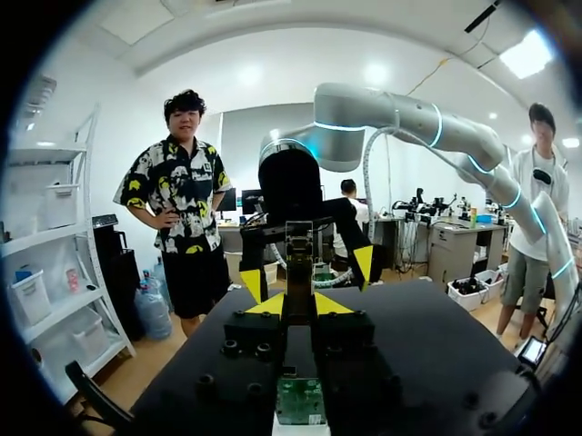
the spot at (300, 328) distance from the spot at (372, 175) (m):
2.74
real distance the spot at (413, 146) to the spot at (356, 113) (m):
2.99
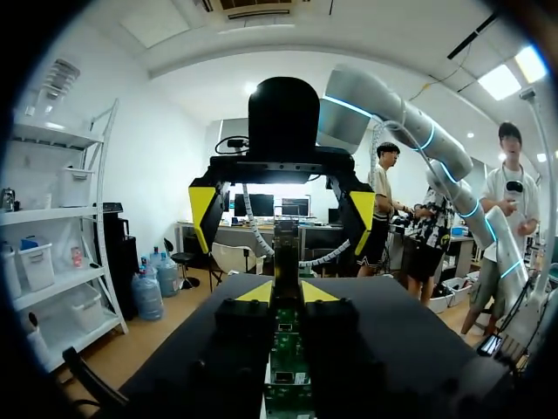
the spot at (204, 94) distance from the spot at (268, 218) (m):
2.14
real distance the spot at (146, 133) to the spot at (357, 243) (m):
2.49
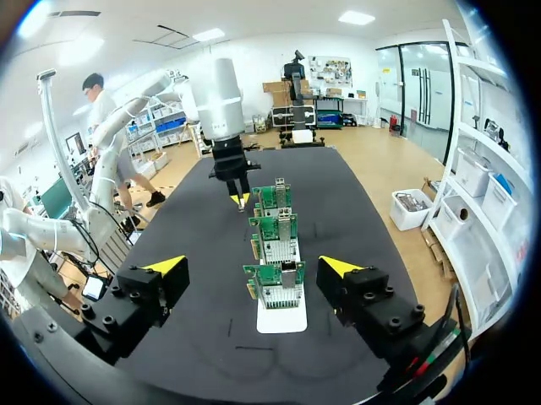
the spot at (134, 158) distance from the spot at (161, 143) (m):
0.88
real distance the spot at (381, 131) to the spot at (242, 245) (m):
4.28
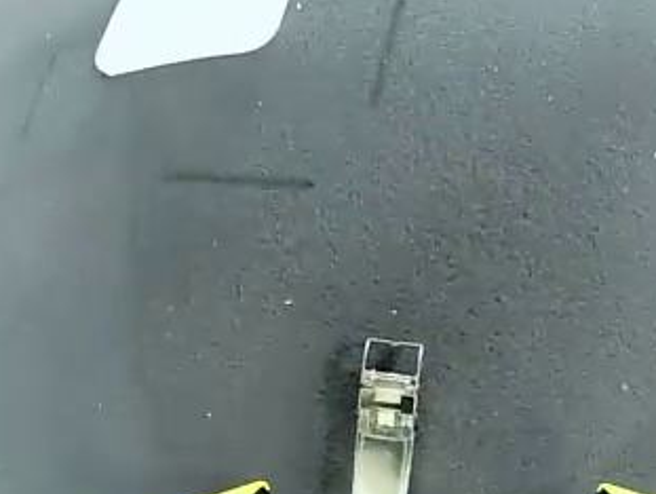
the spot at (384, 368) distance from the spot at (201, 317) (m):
0.06
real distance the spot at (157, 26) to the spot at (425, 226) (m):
0.13
